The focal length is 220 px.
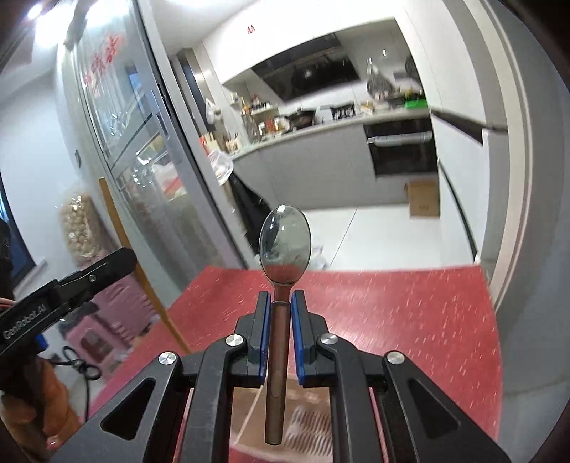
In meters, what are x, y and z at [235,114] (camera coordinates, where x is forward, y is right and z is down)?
(2.051, -0.471, -1.380)

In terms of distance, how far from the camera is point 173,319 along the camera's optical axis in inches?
19.83

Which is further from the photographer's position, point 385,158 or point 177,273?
point 385,158

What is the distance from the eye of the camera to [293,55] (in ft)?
4.799

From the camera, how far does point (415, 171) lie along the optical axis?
1380 mm

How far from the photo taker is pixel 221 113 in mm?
2038

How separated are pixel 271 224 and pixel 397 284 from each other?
0.334 m

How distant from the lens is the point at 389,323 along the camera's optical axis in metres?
0.299

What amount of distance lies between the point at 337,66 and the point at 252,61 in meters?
0.806

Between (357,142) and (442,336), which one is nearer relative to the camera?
(442,336)

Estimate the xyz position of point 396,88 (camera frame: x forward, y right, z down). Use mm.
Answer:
(1404, 1059, -1390)

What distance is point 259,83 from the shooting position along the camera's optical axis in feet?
6.482

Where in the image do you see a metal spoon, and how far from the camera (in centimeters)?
[285, 238], 12.4 centimeters

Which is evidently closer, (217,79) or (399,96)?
(399,96)

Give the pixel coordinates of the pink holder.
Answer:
(310, 417)

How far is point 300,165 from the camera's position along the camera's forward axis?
188.7 cm

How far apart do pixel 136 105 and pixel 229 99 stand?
187.9cm

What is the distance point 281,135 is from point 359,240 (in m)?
1.151

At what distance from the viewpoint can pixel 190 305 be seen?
538 millimetres
